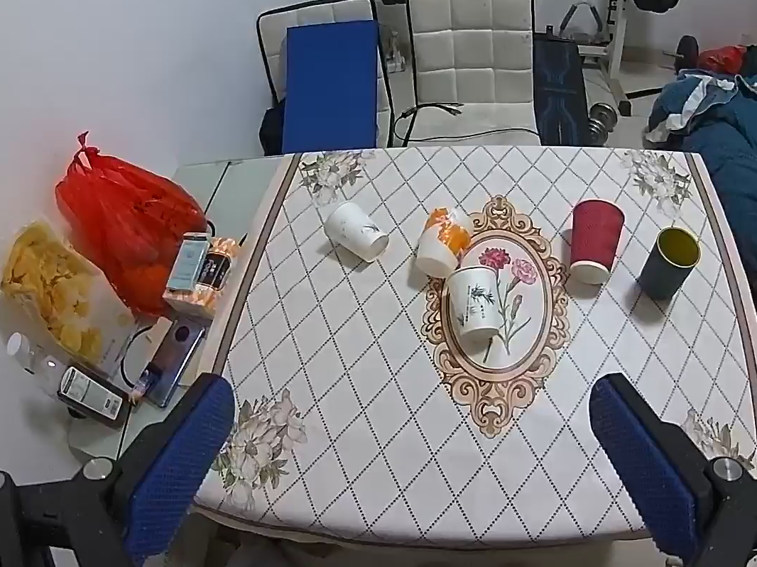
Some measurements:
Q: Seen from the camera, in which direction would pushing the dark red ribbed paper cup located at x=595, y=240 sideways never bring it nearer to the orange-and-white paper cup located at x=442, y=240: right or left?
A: right
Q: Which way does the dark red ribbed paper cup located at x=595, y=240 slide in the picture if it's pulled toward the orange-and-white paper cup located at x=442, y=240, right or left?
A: left
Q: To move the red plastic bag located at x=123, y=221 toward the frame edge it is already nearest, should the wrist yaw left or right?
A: right
